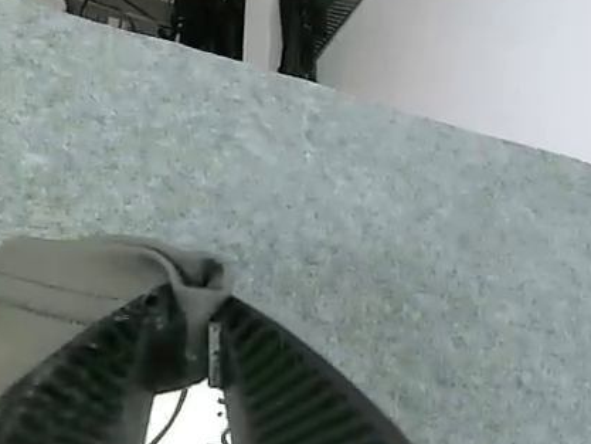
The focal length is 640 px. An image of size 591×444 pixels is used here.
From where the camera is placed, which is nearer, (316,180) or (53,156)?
(53,156)

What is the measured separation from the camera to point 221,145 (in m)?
0.395

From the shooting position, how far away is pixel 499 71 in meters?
0.733

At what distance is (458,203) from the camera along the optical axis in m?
0.451

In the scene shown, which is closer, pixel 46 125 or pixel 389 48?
pixel 46 125

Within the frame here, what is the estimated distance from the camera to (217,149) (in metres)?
0.393

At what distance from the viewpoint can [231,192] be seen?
15.26 inches

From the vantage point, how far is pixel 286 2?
3.755 feet

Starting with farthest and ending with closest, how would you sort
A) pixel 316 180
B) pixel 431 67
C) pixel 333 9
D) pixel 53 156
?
pixel 333 9 > pixel 431 67 > pixel 316 180 > pixel 53 156

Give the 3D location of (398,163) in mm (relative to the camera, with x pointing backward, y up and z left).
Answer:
(-443, 39, -70)

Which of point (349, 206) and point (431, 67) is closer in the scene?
point (349, 206)

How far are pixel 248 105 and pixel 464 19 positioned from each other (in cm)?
48.3

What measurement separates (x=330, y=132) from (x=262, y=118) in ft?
0.158

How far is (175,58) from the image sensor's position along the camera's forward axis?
0.403 m

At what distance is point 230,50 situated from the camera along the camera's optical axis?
1.178 meters

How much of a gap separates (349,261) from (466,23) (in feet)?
1.653

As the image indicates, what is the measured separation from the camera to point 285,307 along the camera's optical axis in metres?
0.376

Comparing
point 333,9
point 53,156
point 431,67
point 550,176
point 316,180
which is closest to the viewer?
point 53,156

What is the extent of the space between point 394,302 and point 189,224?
5.35 inches

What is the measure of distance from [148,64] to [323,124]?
121 millimetres

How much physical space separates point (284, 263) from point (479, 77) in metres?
0.477

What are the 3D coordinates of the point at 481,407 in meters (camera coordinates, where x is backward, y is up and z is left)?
(-0.402, -0.110, -0.110)

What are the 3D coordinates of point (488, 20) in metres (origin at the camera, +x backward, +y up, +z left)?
(-0.759, 0.231, -0.220)
